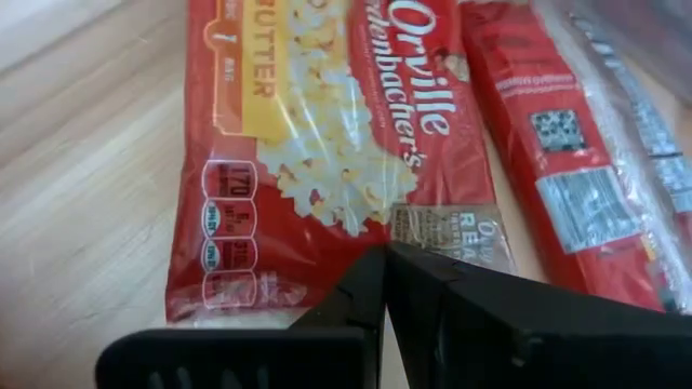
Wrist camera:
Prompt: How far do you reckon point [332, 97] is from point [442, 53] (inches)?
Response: Just about 2.0 inches.

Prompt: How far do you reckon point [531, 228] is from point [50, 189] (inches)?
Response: Just about 6.1 inches.

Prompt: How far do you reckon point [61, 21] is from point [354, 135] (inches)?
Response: Just about 3.8 inches.

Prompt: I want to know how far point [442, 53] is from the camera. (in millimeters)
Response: Estimated at 136 millimeters.

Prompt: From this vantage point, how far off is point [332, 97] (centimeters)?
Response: It's 11.7 centimeters away.

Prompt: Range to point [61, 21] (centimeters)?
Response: Somewhere near 10.6 centimeters.

